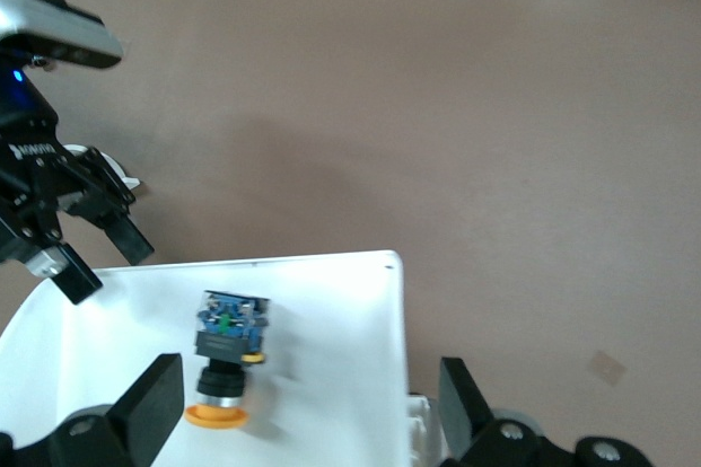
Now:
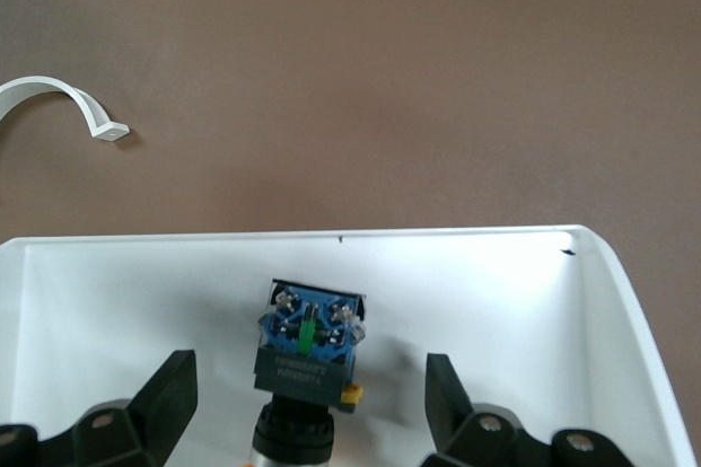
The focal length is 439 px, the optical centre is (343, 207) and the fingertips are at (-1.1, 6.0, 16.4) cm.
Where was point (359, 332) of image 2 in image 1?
[260, 320]
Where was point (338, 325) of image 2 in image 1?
[242, 315]
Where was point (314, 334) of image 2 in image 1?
[228, 321]
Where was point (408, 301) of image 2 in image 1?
[296, 304]
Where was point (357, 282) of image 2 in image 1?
[265, 290]
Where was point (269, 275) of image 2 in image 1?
[207, 288]
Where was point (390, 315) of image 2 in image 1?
[286, 314]
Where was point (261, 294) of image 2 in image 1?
[201, 300]
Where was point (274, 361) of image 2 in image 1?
[205, 338]
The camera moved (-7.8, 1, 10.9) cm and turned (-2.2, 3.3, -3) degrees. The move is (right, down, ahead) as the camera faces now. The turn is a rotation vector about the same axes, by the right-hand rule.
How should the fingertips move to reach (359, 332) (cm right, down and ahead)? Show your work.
Same point in image 1: (260, 320)
Lens distortion: small
Corrected for the turn = (260, 320) rotated by (2.2, -3.3, 3) degrees = (229, 298)
Parallax in x = 229 - 359 = -130 px
Pixels from centre = 229 - 343 = -114 px
Depth = (focal length * move right - pixels from centre * move ahead) / parallax = (439 * (-7.8) - (-114) * 10.9) / (-130) = (-3424.2 - (-1242.6)) / (-130) = -2181.6 / (-130) = 16.8 cm
Right of the camera = (x - centre x) * depth / focal length = (359 - 343) * 16.8 / 439 = 0.6 cm
Down from the camera = (y - centre y) * depth / focal length = (332 - 207) * 16.8 / 439 = 4.8 cm
From the fingertips = (right, down, depth) - fingertips = (0.6, 4.8, 16.8) - (-1.1, 6.0, 16.4) = (1.7, -1.2, 0.4) cm
Would the fingertips close on that exact spot? maybe
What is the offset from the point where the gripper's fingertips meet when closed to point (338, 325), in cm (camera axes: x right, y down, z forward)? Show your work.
Same point in image 1: (242, 315)
Lens distortion: small
Corrected for the turn = (242, 315) rotated by (2.2, -3.3, 3) degrees = (211, 293)
Parallax in x = 211 - 338 = -127 px
Pixels from centre = 211 - 343 = -132 px
Depth = (focal length * move right - pixels from centre * move ahead) / parallax = (439 * (-7.8) - (-132) * 10.9) / (-127) = (-3424.2 - (-1438.8)) / (-127) = -1985.4 / (-127) = 15.6 cm
Right of the camera = (x - centre x) * depth / focal length = (338 - 343) * 15.6 / 439 = -0.2 cm
Down from the camera = (y - centre y) * depth / focal length = (325 - 207) * 15.6 / 439 = 4.2 cm
From the fingertips = (right, down, depth) - fingertips = (-0.2, 4.2, 15.6) - (-1.1, 6.0, 16.4) = (0.9, -1.8, -0.8) cm
Would the fingertips close on that exact spot? no
